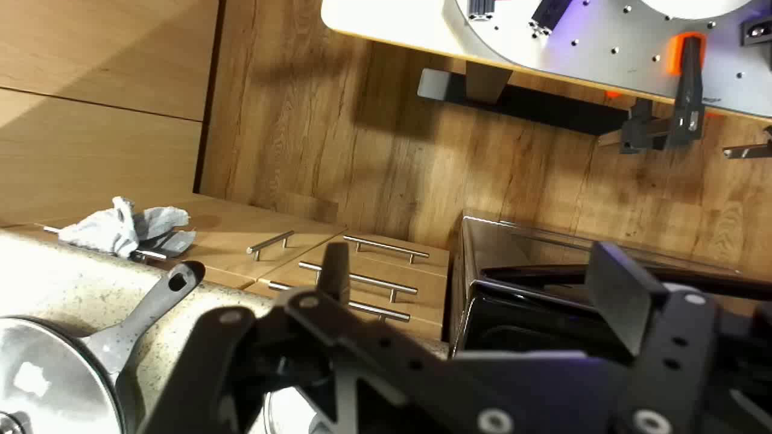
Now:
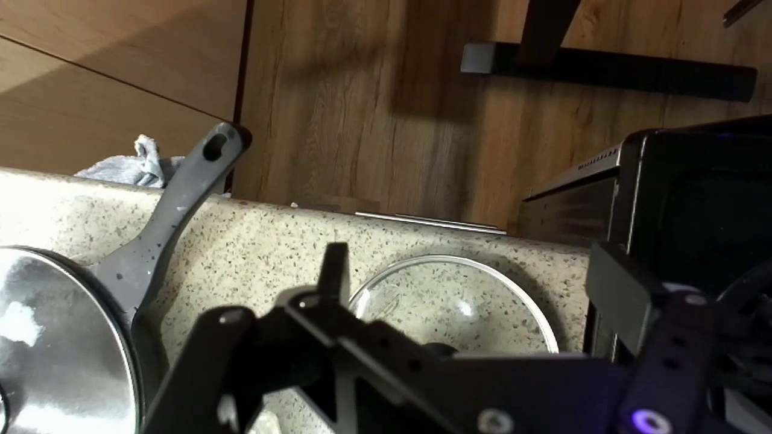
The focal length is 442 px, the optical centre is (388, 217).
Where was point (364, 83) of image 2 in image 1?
[330, 92]
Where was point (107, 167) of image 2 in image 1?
[90, 225]
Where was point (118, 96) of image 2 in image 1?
[94, 118]
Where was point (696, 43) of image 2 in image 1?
hidden
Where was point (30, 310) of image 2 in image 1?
[39, 369]
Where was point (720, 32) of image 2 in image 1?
hidden
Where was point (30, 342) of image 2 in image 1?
[40, 393]
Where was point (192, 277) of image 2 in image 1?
[161, 338]
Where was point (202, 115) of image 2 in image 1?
[173, 120]
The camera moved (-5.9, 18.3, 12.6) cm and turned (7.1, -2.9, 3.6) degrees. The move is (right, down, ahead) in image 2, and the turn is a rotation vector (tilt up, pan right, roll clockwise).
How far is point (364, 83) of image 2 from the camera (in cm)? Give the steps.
In image 1: (330, 92)
Lens distortion: small
With the camera's turn undone = (330, 92) rotated by (-7.1, 2.9, -3.6) degrees = (348, 153)
Shift in y = 153 - 83 = 70 px
Pixels from centre = 153 - 217 = -64 px
Depth = (focal length · move down - pixels from centre · move ahead) / shift = (442 · 18.3 - (-64) · 12.6) / 70 = (8088.6 - (-806.4)) / 70 = 8895 / 70 = 127.1 cm
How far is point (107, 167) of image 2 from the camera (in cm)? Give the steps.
In image 1: (90, 225)
Lens distortion: small
With the camera's turn undone = (90, 225) rotated by (-7.1, 2.9, -3.6) degrees = (121, 297)
Shift in y = 297 - 167 = 130 px
Pixels from centre = 297 - 217 = 80 px
Depth = (focal length · move down - pixels from centre · move ahead) / shift = (442 · 18.3 - 80 · 12.6) / 130 = (8088.6 - 1008) / 130 = 7080.6 / 130 = 54.5 cm
